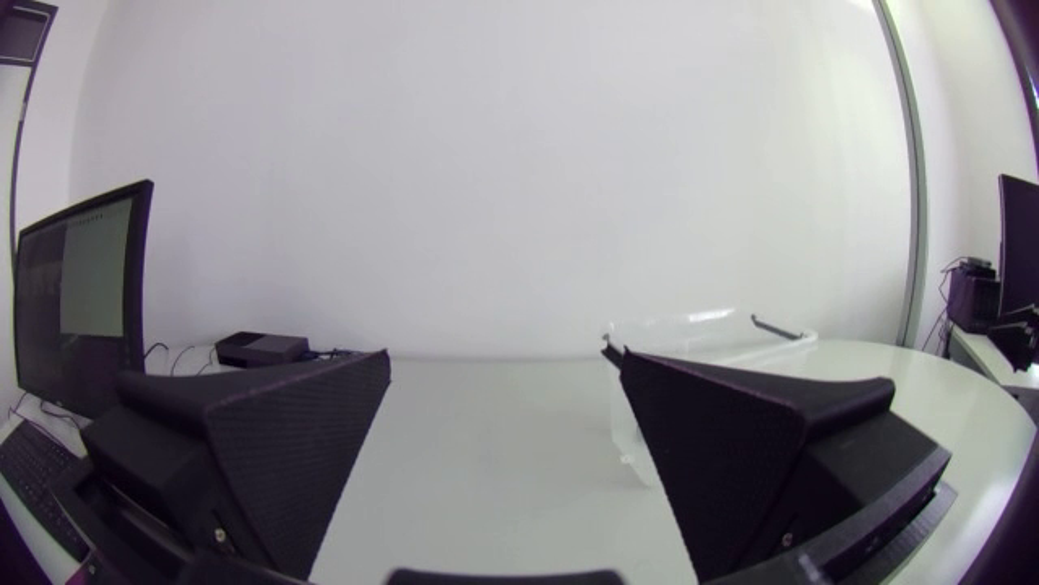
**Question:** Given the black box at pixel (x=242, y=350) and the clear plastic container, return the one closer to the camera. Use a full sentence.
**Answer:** The black box at pixel (x=242, y=350) and the clear plastic container differ in depth, and the closer of them is the clear plastic container.

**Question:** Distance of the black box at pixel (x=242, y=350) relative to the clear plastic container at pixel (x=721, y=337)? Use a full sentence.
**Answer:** In the real scene, the clear plastic container at pixel (x=721, y=337) and the black box at pixel (x=242, y=350) are separated by 992 millimetres, point to point.

